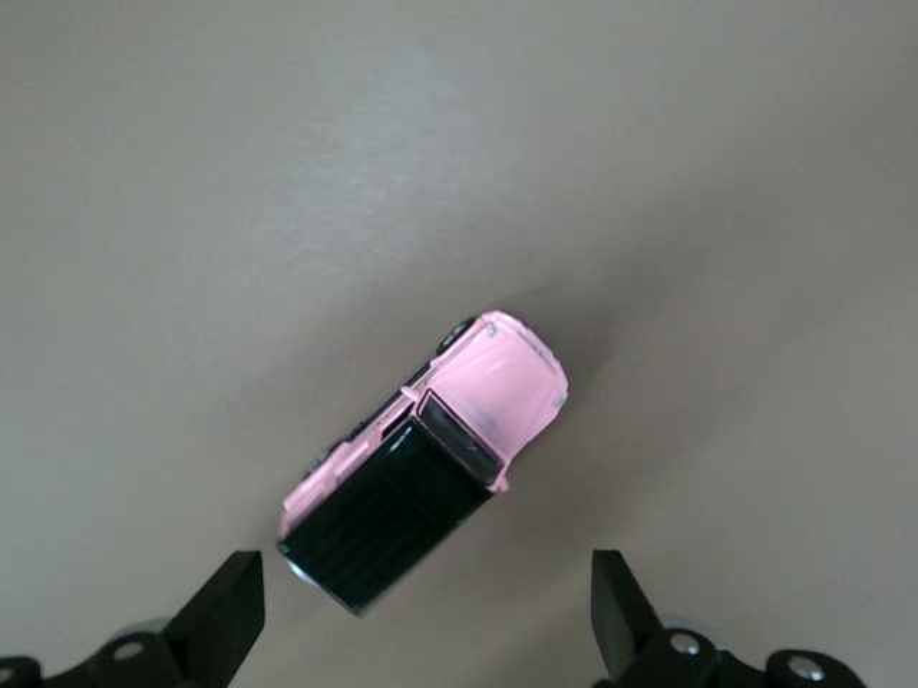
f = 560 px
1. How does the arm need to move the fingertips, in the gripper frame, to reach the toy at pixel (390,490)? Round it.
2 centimetres to the left; 1 centimetre up; 4 centimetres forward
